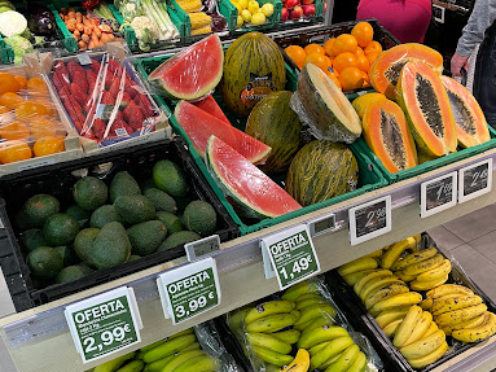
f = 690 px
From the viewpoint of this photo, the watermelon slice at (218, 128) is 183.5 centimetres away.
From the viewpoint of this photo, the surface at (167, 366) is 177.7 centimetres away.
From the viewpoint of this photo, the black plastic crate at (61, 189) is 162.2 centimetres away.
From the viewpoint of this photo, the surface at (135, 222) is 153.4 centimetres away.
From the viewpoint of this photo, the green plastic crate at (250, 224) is 170.1 centimetres away.
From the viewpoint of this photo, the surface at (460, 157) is 182.3 centimetres away.
